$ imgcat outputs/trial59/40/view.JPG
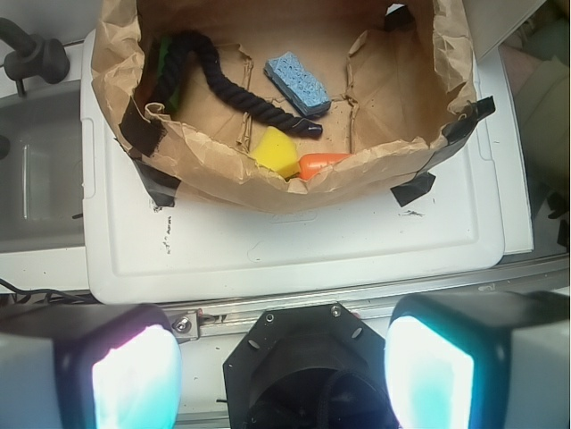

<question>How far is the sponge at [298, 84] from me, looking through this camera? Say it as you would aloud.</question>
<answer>Two hundred seventy-eight millimetres</answer>
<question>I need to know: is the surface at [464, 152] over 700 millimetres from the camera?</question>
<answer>No</answer>
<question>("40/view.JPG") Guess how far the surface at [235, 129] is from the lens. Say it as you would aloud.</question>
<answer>Two hundred ninety-four millimetres</answer>
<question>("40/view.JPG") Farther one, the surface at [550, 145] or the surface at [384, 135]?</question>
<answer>The surface at [550, 145]</answer>
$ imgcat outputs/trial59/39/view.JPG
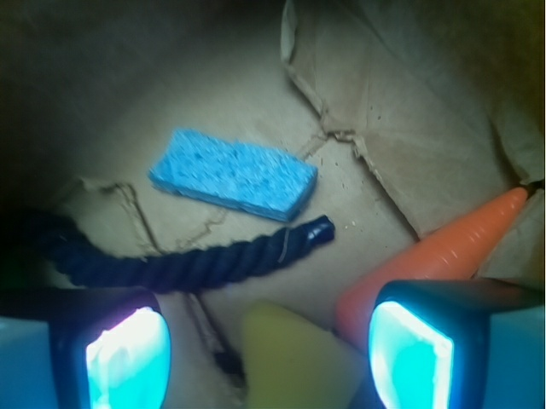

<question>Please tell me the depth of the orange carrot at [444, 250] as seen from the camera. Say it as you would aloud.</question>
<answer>One hundred eleven millimetres</answer>
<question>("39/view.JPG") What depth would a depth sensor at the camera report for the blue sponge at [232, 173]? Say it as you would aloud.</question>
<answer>One hundred twenty-one millimetres</answer>
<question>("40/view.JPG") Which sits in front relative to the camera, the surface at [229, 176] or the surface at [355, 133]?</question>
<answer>The surface at [229, 176]</answer>
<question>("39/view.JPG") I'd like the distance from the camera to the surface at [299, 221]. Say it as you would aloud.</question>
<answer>One hundred thirty-six millimetres</answer>
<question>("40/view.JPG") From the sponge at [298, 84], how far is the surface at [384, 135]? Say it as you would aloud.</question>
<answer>Ninety-nine millimetres</answer>
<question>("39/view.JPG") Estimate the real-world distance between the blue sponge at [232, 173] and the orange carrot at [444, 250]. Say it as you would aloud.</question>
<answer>Ninety-three millimetres</answer>
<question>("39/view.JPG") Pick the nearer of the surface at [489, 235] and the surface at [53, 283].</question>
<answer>The surface at [489, 235]</answer>
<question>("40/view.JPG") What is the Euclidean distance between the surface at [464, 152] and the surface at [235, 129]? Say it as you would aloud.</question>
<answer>Two hundred thirty-two millimetres</answer>
